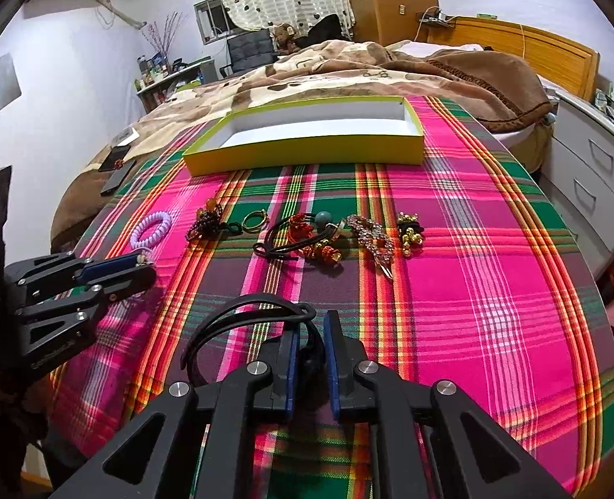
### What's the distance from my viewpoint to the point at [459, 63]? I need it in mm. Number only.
626

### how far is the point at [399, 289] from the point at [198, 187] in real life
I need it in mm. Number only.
245

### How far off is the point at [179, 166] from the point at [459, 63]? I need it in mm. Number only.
993

